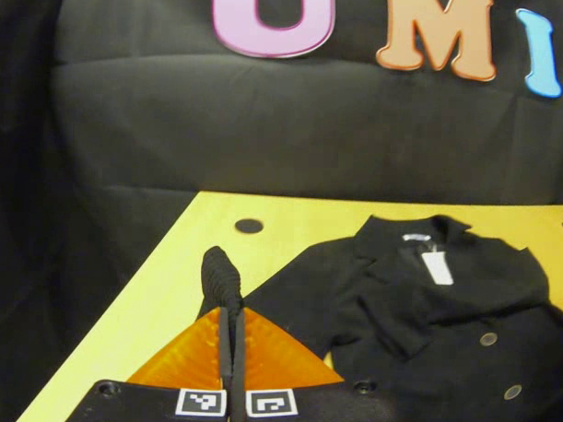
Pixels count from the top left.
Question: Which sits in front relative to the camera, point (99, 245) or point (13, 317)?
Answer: point (13, 317)

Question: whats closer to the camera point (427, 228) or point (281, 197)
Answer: point (427, 228)

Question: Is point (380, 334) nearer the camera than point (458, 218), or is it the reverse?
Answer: point (380, 334)

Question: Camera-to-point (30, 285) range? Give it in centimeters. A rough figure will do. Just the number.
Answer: 45

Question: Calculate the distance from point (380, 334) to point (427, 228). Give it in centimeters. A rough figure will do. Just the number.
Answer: 30

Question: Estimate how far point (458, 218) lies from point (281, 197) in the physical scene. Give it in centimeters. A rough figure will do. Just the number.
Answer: 41

